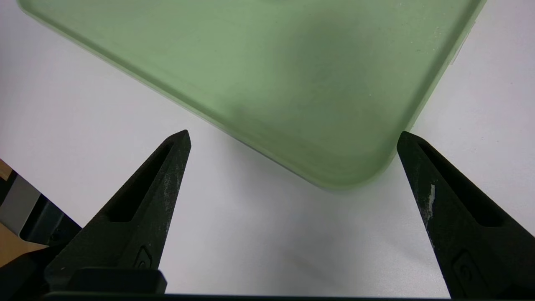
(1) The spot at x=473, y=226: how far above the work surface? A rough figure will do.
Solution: Its height is 0.11 metres.
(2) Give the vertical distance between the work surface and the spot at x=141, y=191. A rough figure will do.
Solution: It's 0.12 metres up.
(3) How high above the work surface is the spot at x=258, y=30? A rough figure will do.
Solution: It's 0.00 metres up.
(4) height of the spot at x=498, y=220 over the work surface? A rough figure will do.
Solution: Its height is 0.11 metres.
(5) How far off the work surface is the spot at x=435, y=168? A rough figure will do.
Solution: It's 0.09 metres up.
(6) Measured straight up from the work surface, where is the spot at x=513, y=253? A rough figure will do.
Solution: It's 0.12 metres up.
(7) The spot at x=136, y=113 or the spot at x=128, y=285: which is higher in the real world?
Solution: It's the spot at x=128, y=285.
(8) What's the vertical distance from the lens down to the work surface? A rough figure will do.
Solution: It's 0.19 metres up.
